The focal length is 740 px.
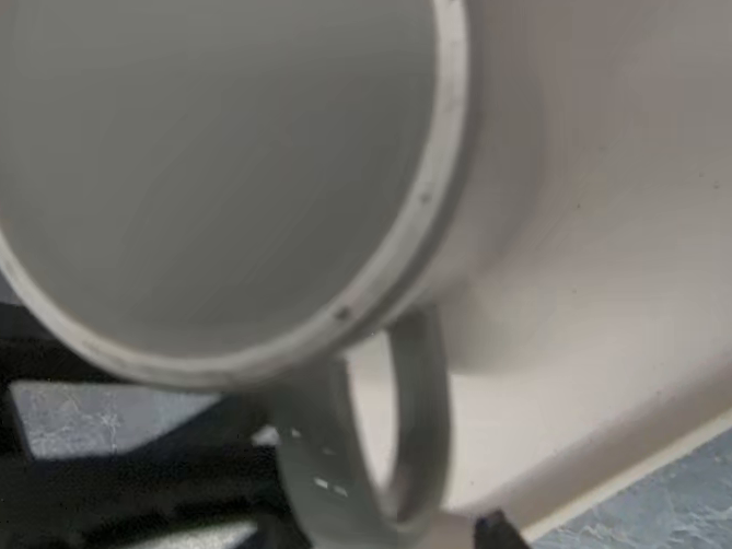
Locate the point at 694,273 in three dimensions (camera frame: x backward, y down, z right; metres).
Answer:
(-0.183, -0.002, 0.071)

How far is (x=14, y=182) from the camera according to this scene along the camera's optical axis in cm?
9.6

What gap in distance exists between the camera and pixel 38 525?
4.34 inches

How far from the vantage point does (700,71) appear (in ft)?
0.587

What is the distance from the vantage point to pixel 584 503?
0.189 meters

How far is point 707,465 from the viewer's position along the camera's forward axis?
0.188 m

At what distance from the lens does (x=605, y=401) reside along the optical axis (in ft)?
0.623

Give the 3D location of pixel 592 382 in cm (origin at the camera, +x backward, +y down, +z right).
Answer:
(-19.0, 2.1, 5.0)

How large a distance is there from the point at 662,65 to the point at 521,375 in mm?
76

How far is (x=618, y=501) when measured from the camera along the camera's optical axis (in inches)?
7.59

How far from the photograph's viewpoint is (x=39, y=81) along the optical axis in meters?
0.096

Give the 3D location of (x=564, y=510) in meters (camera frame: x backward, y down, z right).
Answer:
(-0.192, 0.048, 0.043)

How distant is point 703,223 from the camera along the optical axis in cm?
18.2
